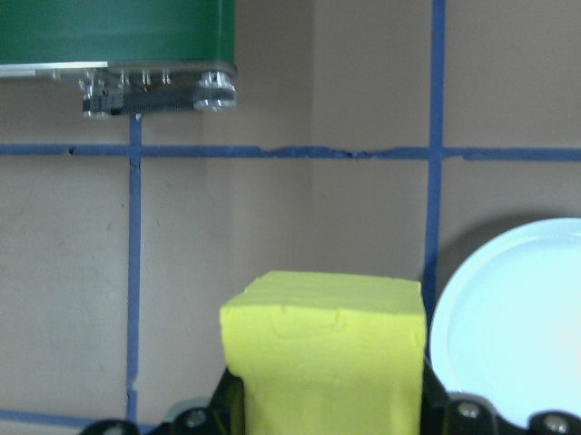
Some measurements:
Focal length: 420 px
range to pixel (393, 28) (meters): 0.319
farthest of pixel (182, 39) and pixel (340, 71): pixel (340, 71)
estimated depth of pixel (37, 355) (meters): 0.369
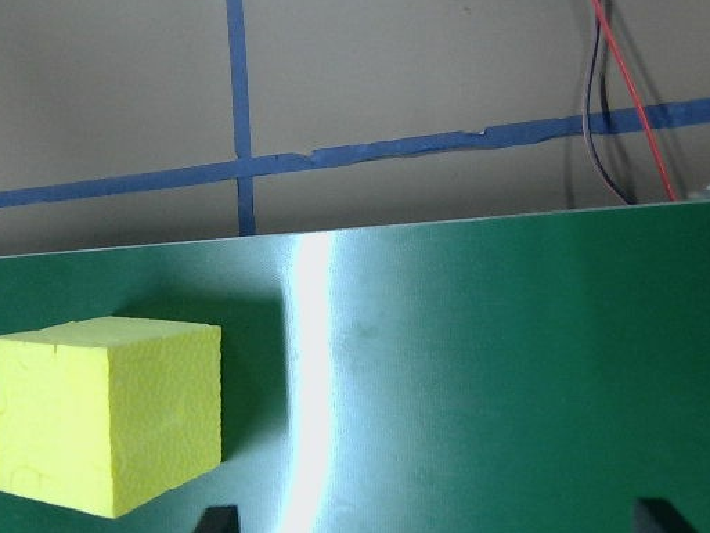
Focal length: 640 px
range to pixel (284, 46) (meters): 0.336
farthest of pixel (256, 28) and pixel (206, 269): pixel (256, 28)
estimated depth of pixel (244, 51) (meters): 0.346
